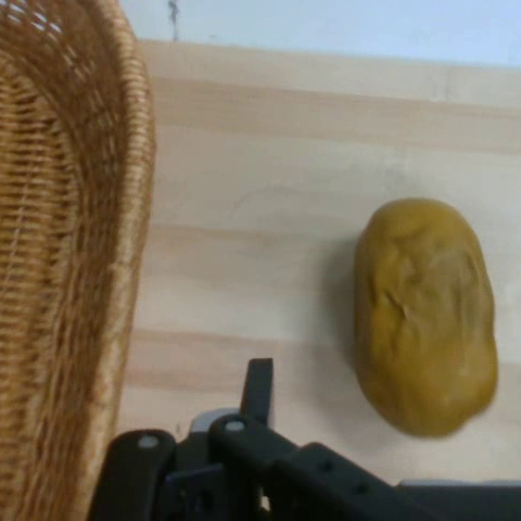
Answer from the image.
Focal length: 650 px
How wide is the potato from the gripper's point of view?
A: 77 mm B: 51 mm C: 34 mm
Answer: B
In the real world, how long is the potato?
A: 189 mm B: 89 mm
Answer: B
